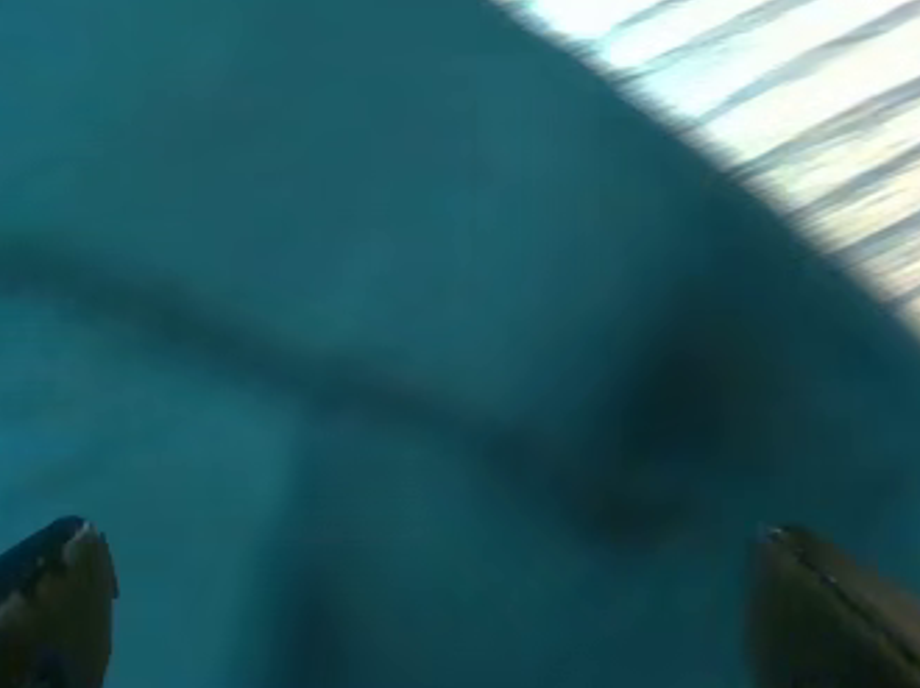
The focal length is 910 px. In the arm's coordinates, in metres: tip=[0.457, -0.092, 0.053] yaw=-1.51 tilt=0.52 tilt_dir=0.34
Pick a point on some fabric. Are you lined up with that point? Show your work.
Fabric: pixel (87, 204)
Spot straight below the gripper: (477, 469)
Gap right in the image ≈ -0.073 m
Gap up in the image ≈ 0.046 m
Image right, in the arm's axes = (cos(yaw), sin(yaw)) = (cos(-1.51), sin(-1.51)) = (0.061, -0.998)
Image up, in the arm's axes = (-sin(yaw), cos(yaw)) = (0.998, 0.061)
Move = gap right · image right + gap up · image up = -0.073 · (0.061, -0.998) + 0.046 · (0.998, 0.061) = (0.041, 0.076) m
Goal = tip + move = (0.457, -0.092) + (0.041, 0.076) = (0.498, -0.016) m
Length of the move = √(0.041² + 0.076²) = 0.086 m
Lined up (within 0.02 m)? 0.086 ≥ 0.02, so no
